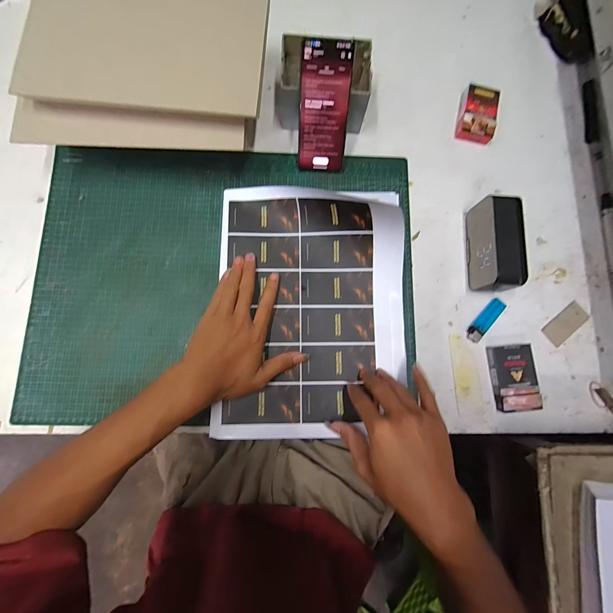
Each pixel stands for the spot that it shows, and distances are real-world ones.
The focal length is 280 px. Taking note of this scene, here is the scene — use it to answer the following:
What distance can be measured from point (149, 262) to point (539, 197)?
679 mm

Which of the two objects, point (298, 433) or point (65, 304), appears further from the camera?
point (65, 304)

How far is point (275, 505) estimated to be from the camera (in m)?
0.451

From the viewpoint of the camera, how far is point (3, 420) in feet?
1.342

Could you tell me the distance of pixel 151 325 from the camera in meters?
0.436

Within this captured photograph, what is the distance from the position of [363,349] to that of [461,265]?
0.248 m

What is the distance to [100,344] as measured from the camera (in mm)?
431

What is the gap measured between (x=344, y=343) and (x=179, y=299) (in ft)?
0.876

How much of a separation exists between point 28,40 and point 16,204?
0.767ft

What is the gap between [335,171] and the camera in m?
0.478

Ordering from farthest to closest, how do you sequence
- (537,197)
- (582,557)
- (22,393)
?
(537,197) > (22,393) > (582,557)

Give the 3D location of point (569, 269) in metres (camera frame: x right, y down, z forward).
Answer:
(0.456, -0.064, 0.487)

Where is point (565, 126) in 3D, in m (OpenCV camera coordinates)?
(0.488, -0.339, 0.530)

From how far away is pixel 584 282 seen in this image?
0.487m

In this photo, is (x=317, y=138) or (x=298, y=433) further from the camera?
(x=317, y=138)

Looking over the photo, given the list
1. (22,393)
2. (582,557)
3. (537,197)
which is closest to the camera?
(582,557)

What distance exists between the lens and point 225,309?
33.6 cm

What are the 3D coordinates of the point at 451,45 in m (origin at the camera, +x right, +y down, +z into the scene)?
(0.284, -0.510, 0.550)

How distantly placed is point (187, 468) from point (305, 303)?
0.377 metres

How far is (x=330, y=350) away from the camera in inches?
14.31

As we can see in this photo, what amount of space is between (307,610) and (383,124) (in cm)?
69.9

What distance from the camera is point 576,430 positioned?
44.4 centimetres
